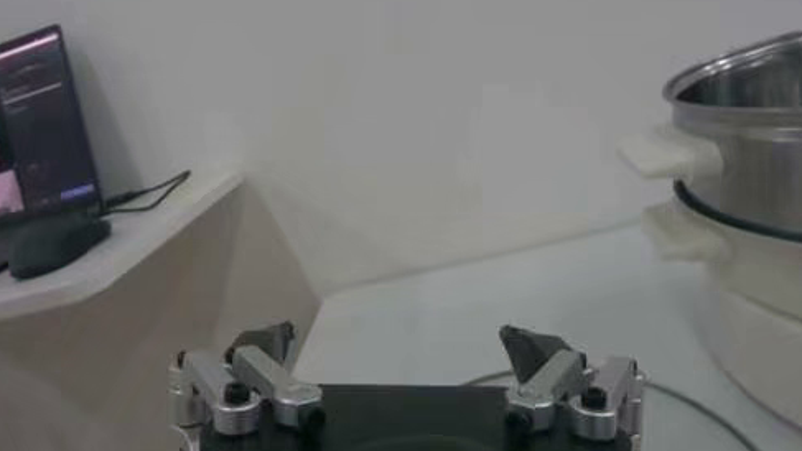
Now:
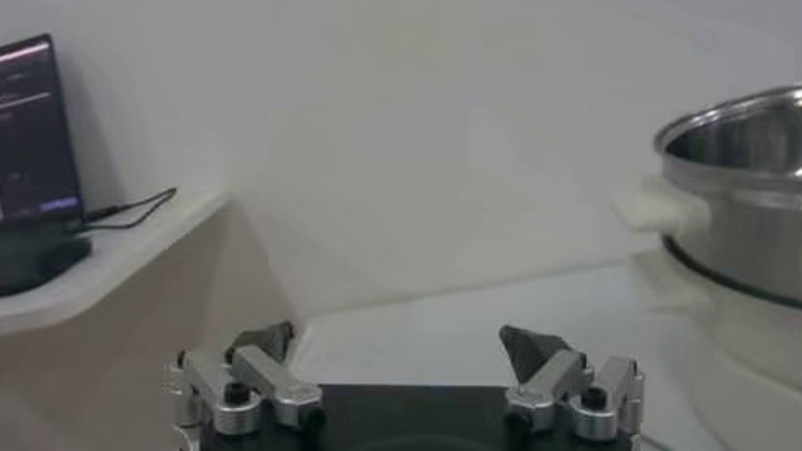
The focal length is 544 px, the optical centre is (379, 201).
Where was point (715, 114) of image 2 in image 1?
[726, 62]
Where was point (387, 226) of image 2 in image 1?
[400, 198]
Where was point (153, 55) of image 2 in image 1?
[161, 39]
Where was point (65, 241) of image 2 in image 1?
[84, 224]
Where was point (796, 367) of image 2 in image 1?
out of view
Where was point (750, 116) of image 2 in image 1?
[762, 63]
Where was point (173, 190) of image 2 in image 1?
[188, 172]
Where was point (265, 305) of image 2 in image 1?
[282, 279]
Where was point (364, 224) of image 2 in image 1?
[377, 198]
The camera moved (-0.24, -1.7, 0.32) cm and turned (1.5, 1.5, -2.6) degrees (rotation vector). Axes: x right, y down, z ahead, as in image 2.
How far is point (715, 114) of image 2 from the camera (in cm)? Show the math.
Same point in image 1: (726, 62)
Lens distortion: small
Corrected for the turn = (726, 62) rotated by (-1.5, -1.5, 2.6) degrees = (710, 94)
Shift in y = 94 - 114 = -20 px
Pixels from centre = 94 - 201 = -107 px
Depth = (focal length × move down - pixels from centre × move ahead) / shift = (544 × (-1.7) - (-107) × 0.32) / (-20) = (-924.8 - (-34.24)) / (-20) = -890.56 / (-20) = 44.5 cm
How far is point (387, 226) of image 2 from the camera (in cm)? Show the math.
Same point in image 1: (400, 198)
Lens distortion: small
Corrected for the turn = (400, 198) rotated by (-1.5, -1.5, 2.6) degrees = (386, 213)
Shift in y = 213 - 226 = -13 px
Pixels from centre = 213 - 201 = 12 px
Depth = (focal length × move down - pixels from centre × move ahead) / shift = (544 × (-1.7) - 12 × 0.32) / (-13) = (-924.8 - 3.84) / (-13) = -928.64 / (-13) = 71.4 cm
